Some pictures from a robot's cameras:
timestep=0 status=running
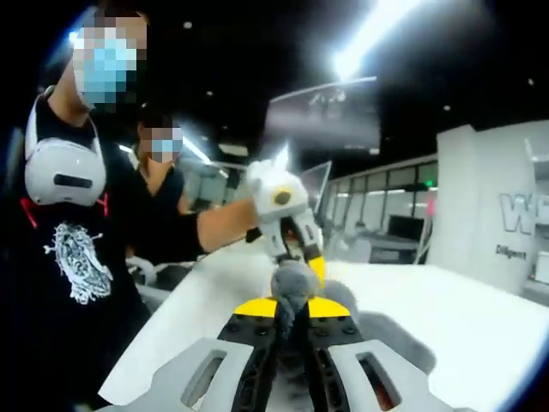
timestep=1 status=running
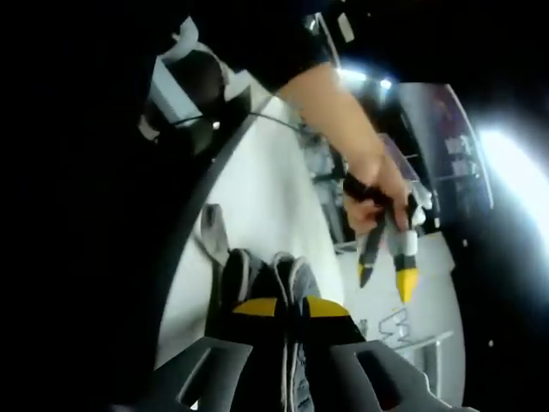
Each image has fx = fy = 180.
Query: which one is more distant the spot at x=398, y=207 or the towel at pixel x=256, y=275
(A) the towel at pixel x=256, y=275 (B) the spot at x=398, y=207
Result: B
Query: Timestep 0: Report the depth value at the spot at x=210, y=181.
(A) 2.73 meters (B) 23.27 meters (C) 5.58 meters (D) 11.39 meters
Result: C
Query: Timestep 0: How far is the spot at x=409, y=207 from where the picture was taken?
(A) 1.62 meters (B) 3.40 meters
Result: B
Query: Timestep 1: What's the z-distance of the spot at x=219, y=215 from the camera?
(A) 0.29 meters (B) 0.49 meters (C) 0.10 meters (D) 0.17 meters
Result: C
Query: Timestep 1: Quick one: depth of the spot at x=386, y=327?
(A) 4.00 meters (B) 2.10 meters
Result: B
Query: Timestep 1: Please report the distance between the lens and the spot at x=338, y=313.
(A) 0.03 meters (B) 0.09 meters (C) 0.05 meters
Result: B
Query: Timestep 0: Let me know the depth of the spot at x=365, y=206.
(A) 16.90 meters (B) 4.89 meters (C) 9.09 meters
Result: B
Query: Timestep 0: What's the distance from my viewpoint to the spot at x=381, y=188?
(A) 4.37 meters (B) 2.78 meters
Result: A
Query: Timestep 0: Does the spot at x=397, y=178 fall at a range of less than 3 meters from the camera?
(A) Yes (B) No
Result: B
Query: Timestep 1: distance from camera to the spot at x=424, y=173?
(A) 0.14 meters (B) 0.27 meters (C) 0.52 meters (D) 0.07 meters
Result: C
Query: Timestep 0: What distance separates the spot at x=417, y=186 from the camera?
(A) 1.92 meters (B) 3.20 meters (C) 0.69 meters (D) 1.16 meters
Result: B
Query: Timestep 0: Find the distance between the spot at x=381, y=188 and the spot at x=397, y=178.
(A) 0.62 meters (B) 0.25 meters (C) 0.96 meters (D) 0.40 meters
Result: A
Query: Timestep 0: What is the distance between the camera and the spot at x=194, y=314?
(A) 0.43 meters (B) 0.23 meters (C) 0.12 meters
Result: B
